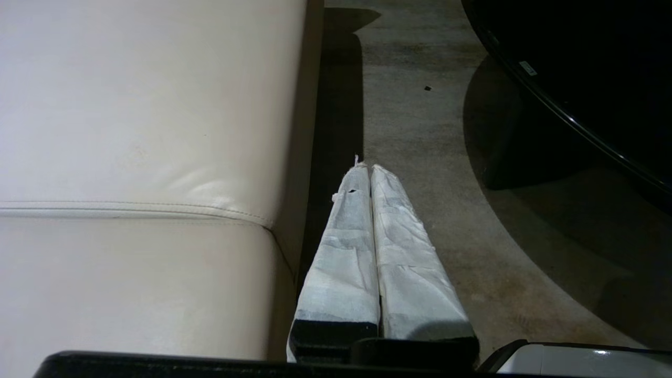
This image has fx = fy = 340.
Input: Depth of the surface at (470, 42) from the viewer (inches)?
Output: 42.0
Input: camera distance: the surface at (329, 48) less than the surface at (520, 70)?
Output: no
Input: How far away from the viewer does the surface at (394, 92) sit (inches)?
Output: 38.1
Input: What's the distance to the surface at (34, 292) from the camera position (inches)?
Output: 11.0
